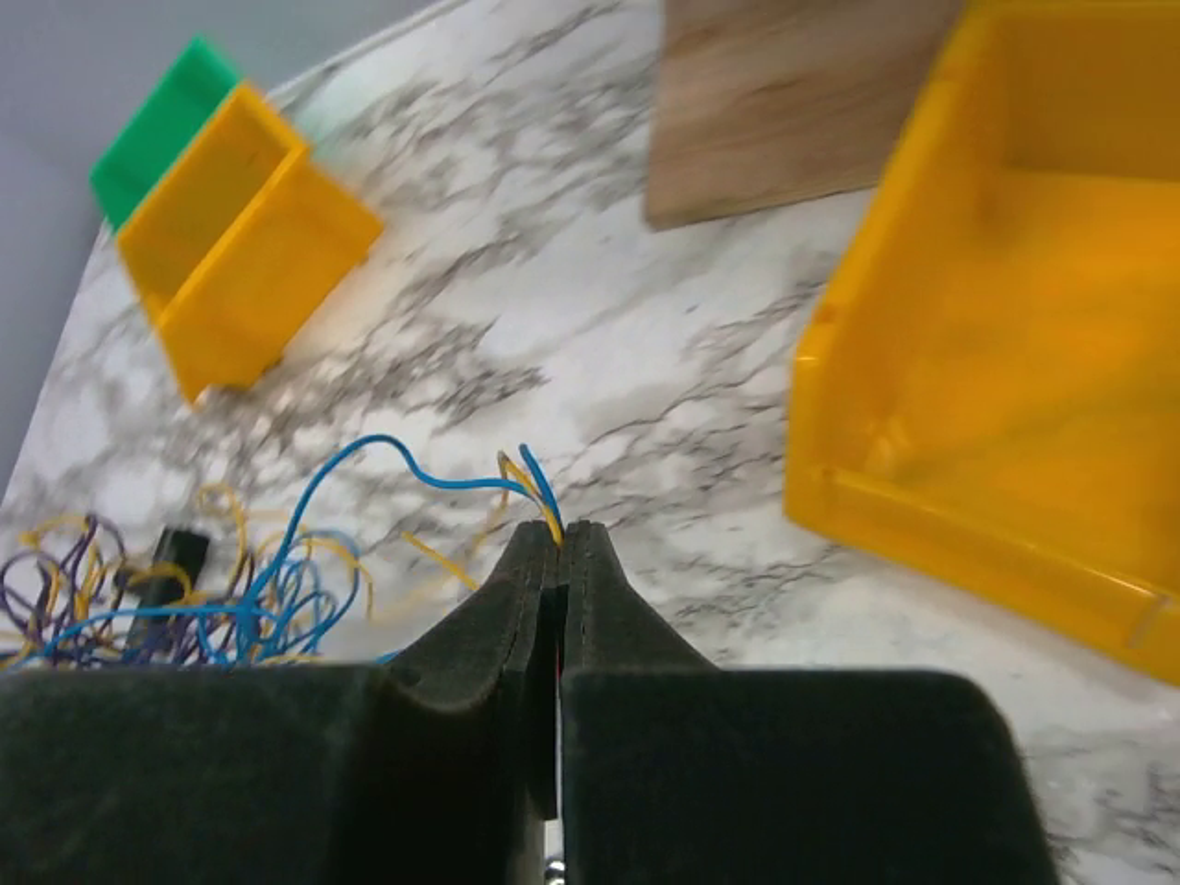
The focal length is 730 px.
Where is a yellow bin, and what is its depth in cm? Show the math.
Pixel: (235, 247)
Edges: (160, 338), (310, 159)
Span in the image = sqrt((310 - 160)^2 + (338 - 159)^2) = 234 px
True span: about 13.7 cm
Depth = focal length * true span / span in the image = 730 * 13.7 / 234 = 42.7 cm
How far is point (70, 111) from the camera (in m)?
0.68
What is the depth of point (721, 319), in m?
0.33
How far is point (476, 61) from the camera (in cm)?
49.4
